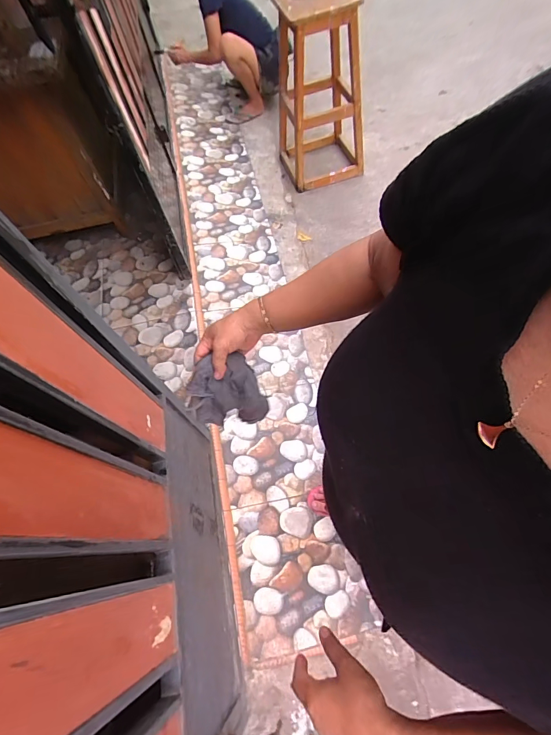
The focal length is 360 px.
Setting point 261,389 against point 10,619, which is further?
point 261,389

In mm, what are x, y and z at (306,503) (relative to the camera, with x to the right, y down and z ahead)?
(97, 424, 1121)

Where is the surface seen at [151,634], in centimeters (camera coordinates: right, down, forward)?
(-17.8, 38.2, 51.5)

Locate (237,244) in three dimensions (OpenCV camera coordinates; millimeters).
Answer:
(-169, -549, 1604)

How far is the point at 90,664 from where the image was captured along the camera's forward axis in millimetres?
378

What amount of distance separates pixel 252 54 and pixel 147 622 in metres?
2.32

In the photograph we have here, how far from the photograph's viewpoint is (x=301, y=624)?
0.97 m

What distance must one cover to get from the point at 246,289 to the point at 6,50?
992 millimetres

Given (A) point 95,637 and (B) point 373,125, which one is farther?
(B) point 373,125

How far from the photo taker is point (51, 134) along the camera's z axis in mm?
1142

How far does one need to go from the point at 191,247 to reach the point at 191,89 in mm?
1349

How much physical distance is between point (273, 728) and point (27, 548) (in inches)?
38.26

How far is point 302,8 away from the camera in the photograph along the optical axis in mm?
1346

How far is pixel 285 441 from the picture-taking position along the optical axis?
3.934 ft

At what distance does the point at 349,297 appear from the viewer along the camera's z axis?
0.48 m

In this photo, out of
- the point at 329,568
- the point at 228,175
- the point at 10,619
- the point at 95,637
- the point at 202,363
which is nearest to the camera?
the point at 10,619

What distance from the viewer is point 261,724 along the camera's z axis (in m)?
0.89

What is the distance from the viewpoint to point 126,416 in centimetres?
60.0

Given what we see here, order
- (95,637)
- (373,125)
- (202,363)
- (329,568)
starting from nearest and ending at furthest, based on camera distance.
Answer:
(95,637)
(202,363)
(329,568)
(373,125)

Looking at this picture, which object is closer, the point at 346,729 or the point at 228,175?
the point at 346,729

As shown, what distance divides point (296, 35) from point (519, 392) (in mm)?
1687

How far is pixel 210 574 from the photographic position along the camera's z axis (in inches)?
35.03

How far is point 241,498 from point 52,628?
791mm
